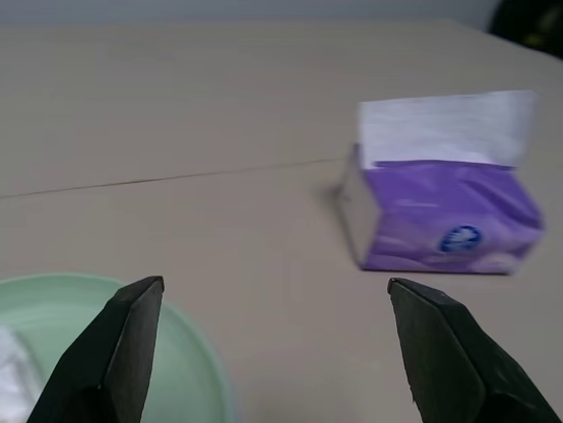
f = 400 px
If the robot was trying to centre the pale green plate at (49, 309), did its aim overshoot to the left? no
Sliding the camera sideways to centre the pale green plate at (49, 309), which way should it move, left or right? left
